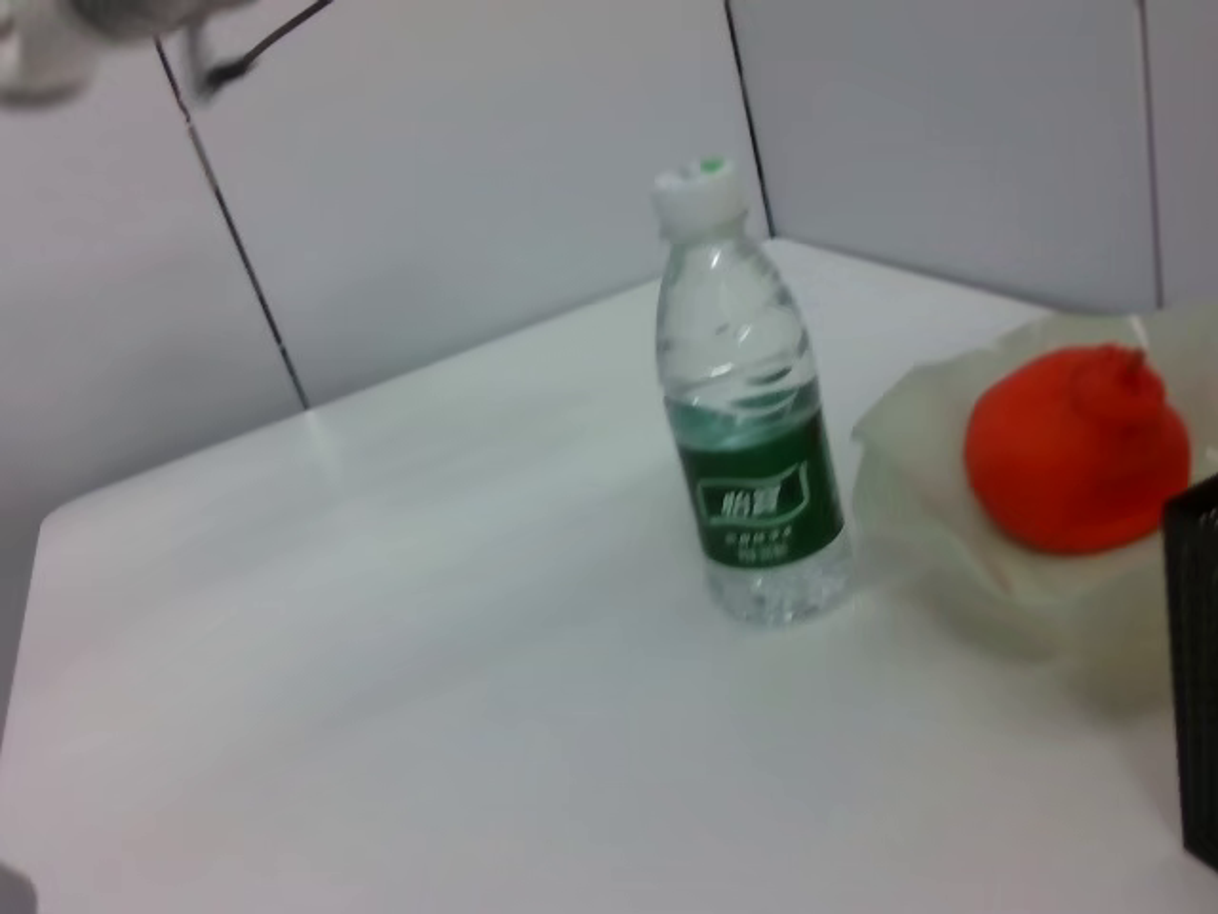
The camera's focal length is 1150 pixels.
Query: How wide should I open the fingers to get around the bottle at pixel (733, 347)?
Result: Around 0.058 m
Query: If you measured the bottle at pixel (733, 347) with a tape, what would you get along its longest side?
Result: Around 0.181 m
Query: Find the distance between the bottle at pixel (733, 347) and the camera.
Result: Around 0.419 m
